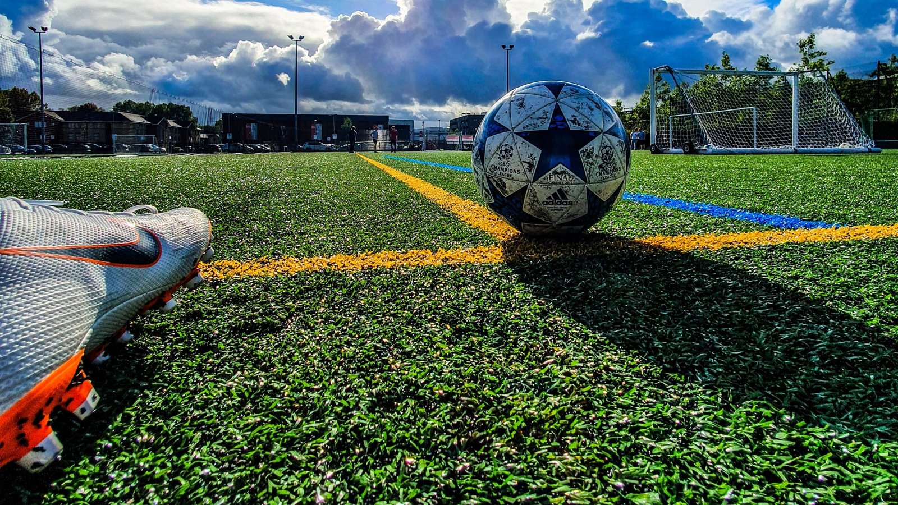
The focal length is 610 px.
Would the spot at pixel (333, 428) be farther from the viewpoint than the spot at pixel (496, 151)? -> nope
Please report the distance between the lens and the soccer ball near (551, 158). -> 0.781 metres
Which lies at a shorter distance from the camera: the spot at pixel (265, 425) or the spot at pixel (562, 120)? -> the spot at pixel (265, 425)
